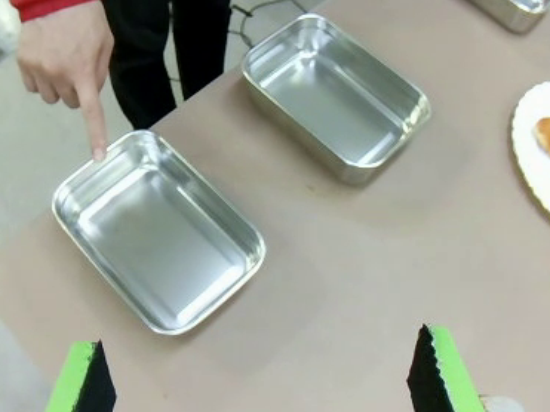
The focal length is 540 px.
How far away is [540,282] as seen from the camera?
20.92 inches

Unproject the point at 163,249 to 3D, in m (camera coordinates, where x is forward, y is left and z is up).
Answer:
(0.516, 0.108, -0.043)

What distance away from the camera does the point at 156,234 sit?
52.1cm

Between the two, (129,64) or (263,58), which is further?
(129,64)

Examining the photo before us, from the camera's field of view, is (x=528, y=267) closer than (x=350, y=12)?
Yes

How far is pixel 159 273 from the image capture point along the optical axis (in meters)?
0.506

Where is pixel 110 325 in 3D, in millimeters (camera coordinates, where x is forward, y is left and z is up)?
(482, 154, -113)

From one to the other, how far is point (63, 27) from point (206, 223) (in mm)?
239

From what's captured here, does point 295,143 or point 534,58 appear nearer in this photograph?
point 295,143

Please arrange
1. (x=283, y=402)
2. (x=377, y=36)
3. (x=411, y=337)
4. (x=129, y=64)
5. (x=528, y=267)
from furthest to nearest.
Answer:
(x=129, y=64)
(x=377, y=36)
(x=528, y=267)
(x=411, y=337)
(x=283, y=402)

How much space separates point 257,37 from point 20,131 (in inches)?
33.96

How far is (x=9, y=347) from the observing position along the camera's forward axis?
4.359ft

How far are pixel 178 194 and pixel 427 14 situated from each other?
1.374ft

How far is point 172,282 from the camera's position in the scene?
503 millimetres

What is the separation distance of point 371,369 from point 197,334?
6.53 inches

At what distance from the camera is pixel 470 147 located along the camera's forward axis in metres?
0.594

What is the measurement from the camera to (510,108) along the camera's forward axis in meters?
0.623

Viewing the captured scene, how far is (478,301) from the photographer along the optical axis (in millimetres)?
518

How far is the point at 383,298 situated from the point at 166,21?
806mm

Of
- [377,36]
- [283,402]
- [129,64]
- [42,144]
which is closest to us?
[283,402]

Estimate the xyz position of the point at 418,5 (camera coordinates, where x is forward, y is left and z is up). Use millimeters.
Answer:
(685, -201, 272)

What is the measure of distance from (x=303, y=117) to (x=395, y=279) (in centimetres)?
20.1

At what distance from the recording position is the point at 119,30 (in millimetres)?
1035
